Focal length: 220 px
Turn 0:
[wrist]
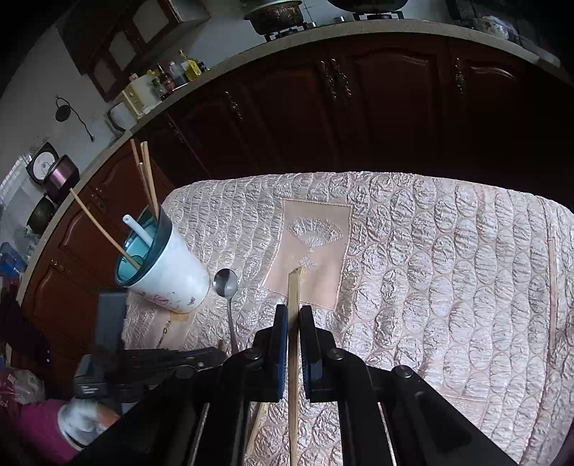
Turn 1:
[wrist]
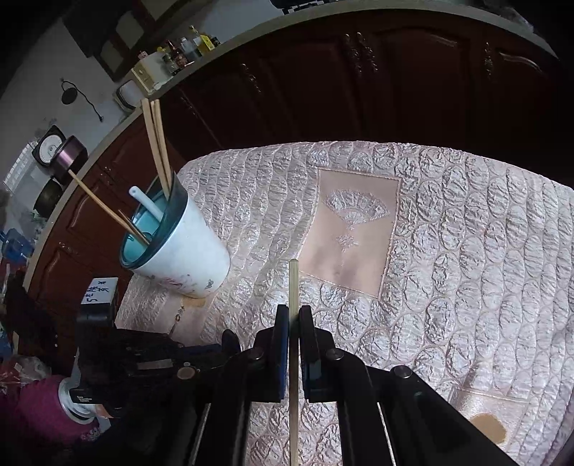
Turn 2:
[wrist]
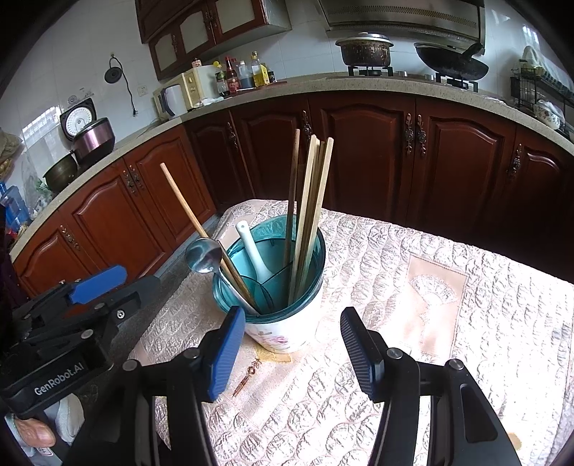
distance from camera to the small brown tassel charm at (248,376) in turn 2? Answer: The camera is 0.254 m from the small brown tassel charm at (248,376) in turn 2.
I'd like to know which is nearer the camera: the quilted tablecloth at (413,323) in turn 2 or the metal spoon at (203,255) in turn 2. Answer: The metal spoon is nearer.
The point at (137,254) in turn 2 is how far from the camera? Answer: Around 1.028 m.
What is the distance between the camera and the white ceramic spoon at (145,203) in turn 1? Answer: Approximately 0.245 m.
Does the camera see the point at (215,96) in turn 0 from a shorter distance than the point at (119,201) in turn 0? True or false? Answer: true
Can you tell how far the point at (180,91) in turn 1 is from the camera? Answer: 0.754 m from the camera.
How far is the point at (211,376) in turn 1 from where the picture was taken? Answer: Approximately 0.069 m.
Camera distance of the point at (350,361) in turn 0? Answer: Depth: 0.075 m.
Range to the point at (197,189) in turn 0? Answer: Around 0.414 m.
